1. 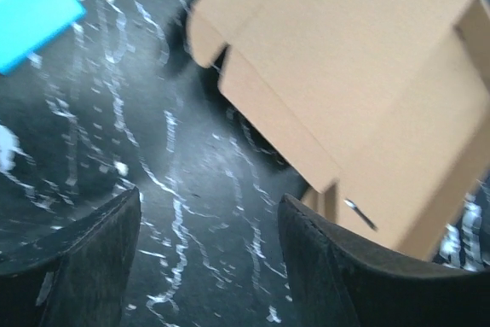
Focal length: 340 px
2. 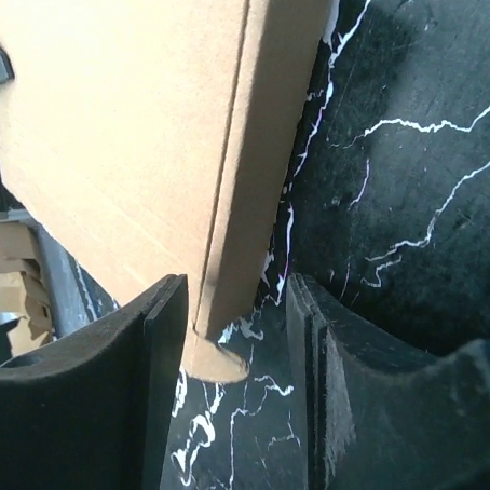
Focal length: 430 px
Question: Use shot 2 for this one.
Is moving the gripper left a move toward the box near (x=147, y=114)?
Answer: Yes.

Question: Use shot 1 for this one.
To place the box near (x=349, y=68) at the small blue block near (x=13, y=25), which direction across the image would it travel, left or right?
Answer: Left.

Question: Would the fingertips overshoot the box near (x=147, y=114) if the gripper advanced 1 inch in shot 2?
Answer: No.

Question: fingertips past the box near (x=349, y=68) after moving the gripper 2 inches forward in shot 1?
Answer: No.

